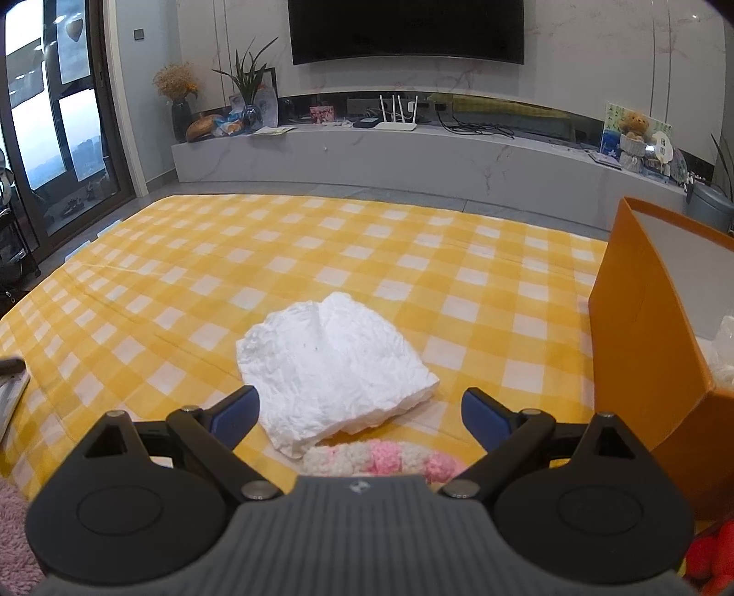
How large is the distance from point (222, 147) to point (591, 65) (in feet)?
7.02

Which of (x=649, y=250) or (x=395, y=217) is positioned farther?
(x=395, y=217)

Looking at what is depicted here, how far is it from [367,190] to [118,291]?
4.918 feet

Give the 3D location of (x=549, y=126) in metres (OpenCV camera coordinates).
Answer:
(0.921, -0.910, 1.344)

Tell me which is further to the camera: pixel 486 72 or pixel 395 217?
pixel 486 72

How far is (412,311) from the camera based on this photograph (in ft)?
0.94

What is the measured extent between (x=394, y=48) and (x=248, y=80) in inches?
36.20

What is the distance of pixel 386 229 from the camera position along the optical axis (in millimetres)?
408

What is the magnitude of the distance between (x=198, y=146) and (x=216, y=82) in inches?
19.14

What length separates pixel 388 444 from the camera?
0.16 meters

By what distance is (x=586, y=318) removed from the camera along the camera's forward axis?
270mm

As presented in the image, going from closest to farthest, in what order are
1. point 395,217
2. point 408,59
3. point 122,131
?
1. point 395,217
2. point 408,59
3. point 122,131

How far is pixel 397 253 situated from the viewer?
0.36 metres

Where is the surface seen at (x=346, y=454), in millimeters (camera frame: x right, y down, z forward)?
(-8, 69, 157)

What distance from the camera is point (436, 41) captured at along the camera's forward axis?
1212mm

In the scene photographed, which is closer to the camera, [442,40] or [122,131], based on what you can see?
[442,40]

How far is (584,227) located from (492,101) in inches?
29.78

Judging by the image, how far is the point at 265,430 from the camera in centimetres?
20.4

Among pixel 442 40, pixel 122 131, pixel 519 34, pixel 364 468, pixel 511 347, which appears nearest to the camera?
pixel 364 468

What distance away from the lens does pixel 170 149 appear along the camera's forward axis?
7.173 ft

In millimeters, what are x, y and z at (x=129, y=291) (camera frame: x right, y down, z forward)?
(-275, -23, 341)

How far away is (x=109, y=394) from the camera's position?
0.23 metres

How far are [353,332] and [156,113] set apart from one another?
2741mm
